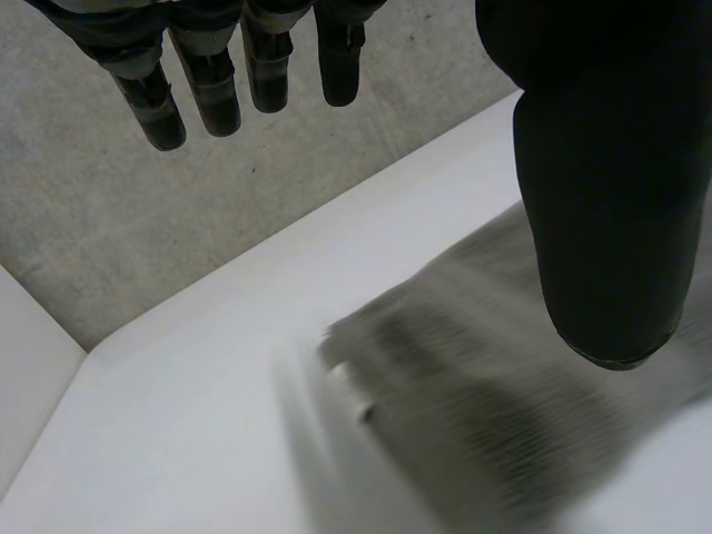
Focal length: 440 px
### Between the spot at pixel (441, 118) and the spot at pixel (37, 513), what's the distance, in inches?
I'd say 27.3 in.

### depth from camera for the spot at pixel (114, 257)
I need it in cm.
The spot at pixel (114, 257) sits about 63.4 cm away.

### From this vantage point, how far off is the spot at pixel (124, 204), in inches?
Depth: 24.2 in.

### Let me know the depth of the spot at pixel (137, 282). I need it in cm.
That's 65.4 cm.

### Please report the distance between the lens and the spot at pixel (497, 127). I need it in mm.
The depth is 612 mm.

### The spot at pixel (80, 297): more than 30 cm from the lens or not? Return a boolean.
True

